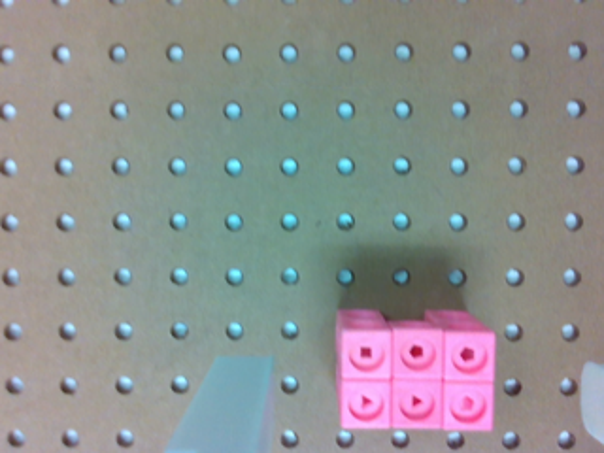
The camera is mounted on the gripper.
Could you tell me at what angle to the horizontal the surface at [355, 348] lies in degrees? 11 degrees
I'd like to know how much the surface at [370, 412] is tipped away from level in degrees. 9 degrees
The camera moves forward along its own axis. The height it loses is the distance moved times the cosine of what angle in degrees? 3 degrees
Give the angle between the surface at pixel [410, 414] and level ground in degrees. 2 degrees
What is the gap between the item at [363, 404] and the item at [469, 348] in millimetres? 21 mm
